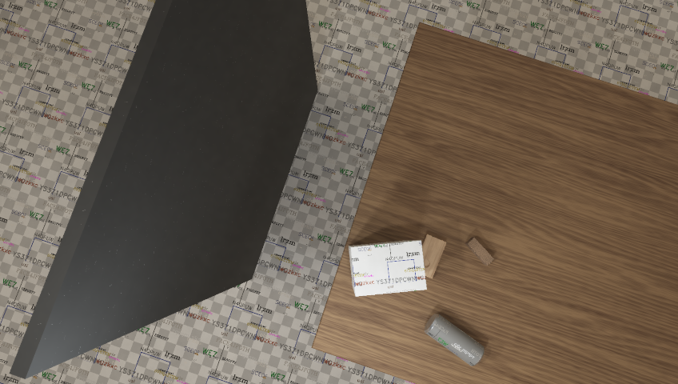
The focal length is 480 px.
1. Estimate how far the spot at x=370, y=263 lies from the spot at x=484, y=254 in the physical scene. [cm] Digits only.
34
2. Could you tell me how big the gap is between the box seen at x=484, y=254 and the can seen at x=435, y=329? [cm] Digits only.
16
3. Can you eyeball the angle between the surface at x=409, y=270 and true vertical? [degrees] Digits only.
90
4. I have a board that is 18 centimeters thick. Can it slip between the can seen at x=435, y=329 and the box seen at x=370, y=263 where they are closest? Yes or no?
No.
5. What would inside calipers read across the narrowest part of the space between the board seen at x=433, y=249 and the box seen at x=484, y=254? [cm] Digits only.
5
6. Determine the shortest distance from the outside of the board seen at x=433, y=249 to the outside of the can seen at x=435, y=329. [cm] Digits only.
8
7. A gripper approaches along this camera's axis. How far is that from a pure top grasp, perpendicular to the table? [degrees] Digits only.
6
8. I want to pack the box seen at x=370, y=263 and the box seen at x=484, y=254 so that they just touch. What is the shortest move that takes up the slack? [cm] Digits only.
14
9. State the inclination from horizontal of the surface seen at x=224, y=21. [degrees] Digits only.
90
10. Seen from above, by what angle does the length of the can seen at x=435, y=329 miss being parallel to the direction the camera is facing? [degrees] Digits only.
55
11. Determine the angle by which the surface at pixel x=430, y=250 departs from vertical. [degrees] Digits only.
90
